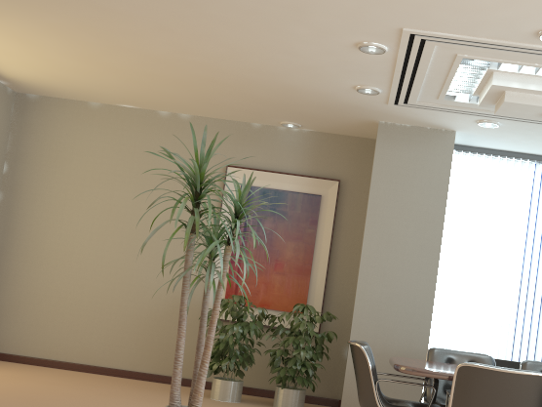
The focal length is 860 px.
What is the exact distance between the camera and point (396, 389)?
27.8 ft

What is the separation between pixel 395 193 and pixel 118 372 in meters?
3.69

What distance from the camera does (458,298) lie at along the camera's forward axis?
931cm

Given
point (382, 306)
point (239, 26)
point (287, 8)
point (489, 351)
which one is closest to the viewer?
point (287, 8)

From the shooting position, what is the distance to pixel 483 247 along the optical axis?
9.30 m

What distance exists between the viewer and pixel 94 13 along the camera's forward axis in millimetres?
6673

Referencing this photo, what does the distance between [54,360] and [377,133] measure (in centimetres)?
440

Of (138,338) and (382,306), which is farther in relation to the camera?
(138,338)

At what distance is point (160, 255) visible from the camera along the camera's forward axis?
9.79m

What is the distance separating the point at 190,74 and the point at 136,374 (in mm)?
3534

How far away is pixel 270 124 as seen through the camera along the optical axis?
386 inches

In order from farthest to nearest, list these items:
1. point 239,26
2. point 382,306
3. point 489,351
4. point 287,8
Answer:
point 489,351 > point 382,306 > point 239,26 > point 287,8

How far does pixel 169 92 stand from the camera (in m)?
8.96

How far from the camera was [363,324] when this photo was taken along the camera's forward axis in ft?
28.1

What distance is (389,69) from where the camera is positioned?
693 cm

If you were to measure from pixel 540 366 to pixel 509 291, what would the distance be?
1.64 m

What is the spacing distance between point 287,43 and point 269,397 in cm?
439

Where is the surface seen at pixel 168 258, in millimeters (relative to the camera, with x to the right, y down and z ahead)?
(-1154, 621, 9780)

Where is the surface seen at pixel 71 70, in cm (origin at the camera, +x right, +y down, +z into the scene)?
(-194, -129, 867)

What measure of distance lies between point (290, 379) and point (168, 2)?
4.09 m

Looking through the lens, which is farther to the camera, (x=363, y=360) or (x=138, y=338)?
(x=138, y=338)

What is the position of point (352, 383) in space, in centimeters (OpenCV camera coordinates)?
(82, 180, 852)

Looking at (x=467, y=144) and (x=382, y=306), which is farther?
(x=467, y=144)
